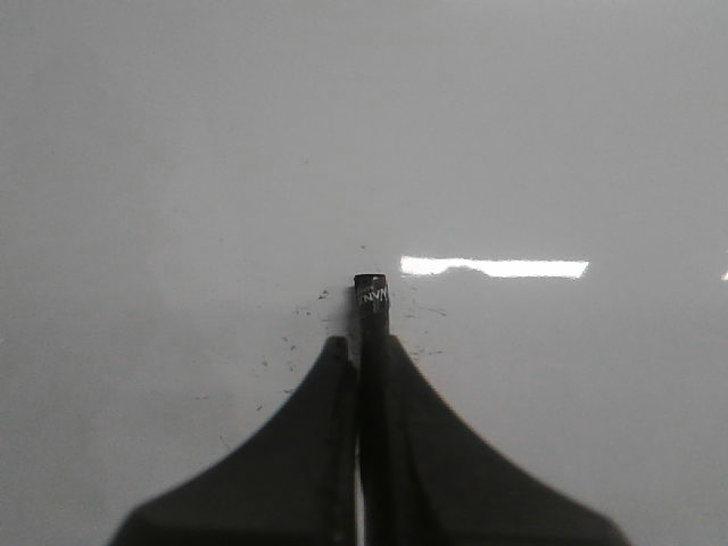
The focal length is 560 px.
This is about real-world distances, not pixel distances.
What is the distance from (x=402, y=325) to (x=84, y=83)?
0.273m

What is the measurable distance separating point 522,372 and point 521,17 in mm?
240

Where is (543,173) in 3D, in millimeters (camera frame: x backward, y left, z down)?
(-379, -121, -50)

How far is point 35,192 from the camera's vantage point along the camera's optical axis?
1.260ft

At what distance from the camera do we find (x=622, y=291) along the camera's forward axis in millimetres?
372

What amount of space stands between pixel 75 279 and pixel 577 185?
13.57 inches

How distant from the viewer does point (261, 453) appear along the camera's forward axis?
0.228 feet

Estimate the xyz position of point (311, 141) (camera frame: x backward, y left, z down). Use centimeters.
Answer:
(-38.3, 3.7, -7.3)

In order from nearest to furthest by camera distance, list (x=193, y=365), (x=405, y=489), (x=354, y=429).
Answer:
(x=405, y=489) < (x=354, y=429) < (x=193, y=365)

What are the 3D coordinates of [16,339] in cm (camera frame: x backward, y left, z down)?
(-37.7, 23.4, 6.2)

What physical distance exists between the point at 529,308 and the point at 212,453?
23.1cm

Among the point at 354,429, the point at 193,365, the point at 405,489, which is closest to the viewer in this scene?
the point at 405,489

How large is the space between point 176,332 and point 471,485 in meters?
0.344

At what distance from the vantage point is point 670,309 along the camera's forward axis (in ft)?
1.214

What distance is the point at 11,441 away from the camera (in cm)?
37.2

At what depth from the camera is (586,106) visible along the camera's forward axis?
0.380m

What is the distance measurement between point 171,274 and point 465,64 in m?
0.247

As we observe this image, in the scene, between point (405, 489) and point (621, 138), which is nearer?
point (405, 489)

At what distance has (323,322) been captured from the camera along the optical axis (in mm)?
375

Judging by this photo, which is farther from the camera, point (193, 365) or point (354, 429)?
point (193, 365)

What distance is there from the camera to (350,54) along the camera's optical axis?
1.261ft

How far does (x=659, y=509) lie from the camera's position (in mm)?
361
